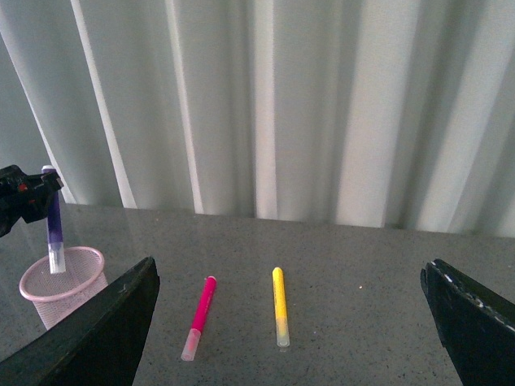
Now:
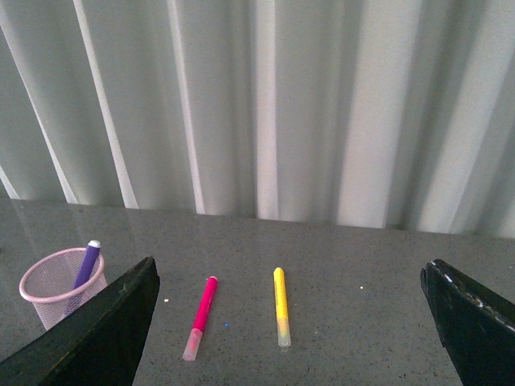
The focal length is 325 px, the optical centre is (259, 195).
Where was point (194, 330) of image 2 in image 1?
[192, 330]
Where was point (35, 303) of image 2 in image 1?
[35, 302]
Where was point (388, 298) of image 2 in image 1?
[387, 298]
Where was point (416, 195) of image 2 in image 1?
[415, 194]
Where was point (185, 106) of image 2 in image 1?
[183, 106]
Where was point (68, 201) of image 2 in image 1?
[66, 201]
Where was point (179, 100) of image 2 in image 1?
[177, 99]
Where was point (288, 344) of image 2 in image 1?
[287, 344]
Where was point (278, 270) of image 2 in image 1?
[277, 269]
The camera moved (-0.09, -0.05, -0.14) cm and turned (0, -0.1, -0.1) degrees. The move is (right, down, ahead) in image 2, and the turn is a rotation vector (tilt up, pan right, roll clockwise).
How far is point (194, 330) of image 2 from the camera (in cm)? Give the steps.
In image 1: (192, 330)
Lens distortion: small
Corrected for the turn = (192, 330) rotated by (0, 0.1, 0.1) degrees = (192, 330)
Shift in x = 192 - 194 = -2 px, too small to triangulate
Depth by eye ≈ 41.5 cm
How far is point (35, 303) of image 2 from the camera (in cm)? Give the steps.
In image 1: (35, 302)
Lens distortion: small
Corrected for the turn = (35, 302) rotated by (0, 0.1, 0.1) degrees = (36, 301)
Shift in y = 301 - 303 = -2 px, too small to triangulate
Depth by eye ≈ 34.1 cm
